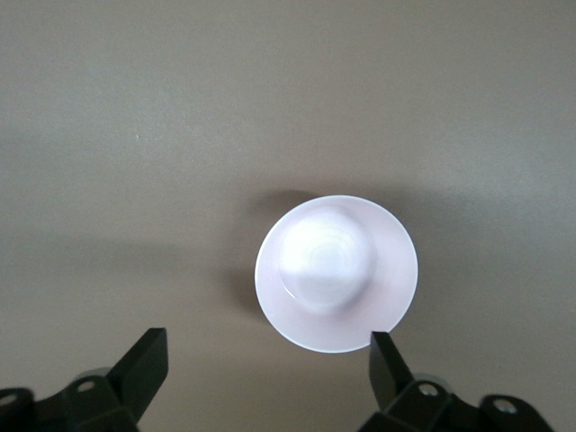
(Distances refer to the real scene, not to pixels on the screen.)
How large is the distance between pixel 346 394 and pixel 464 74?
295 millimetres

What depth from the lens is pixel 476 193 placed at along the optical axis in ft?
0.974

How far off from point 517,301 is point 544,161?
0.413 ft

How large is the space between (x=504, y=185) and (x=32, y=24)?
15.47 inches

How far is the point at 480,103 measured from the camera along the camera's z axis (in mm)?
285

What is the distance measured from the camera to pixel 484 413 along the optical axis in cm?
9.5

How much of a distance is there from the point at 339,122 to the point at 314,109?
2.3cm

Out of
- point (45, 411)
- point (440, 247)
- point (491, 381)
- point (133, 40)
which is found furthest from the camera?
point (491, 381)

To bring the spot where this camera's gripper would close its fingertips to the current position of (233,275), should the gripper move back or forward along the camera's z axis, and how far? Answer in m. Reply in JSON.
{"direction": "forward", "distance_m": 0.131}

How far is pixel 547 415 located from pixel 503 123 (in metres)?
0.281

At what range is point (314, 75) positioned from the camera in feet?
0.898

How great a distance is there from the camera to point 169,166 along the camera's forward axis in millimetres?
277

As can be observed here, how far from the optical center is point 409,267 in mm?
261

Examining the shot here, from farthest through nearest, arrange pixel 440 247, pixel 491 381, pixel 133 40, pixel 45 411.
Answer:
pixel 491 381 > pixel 440 247 > pixel 133 40 > pixel 45 411

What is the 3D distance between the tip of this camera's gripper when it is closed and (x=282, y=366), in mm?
161

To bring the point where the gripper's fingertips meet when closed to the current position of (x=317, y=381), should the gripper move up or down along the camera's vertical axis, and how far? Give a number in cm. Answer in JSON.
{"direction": "down", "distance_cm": 8.4}

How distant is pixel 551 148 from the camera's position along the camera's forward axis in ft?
0.966

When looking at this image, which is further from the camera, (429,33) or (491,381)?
(491,381)

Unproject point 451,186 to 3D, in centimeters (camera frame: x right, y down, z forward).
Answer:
(13.6, -2.8, 29.5)

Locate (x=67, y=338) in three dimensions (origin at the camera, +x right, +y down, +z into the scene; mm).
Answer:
(-189, 101, 293)

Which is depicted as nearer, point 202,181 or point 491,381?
point 202,181

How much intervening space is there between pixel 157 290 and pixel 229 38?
0.210 meters

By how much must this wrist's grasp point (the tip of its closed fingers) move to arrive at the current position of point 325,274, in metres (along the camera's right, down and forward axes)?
(0.040, -0.016, 0.132)

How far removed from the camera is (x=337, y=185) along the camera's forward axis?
11.39 inches

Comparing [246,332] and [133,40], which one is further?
[246,332]

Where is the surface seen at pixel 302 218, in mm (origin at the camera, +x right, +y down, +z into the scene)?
(10, -1, 281)

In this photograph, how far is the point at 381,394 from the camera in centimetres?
13.2
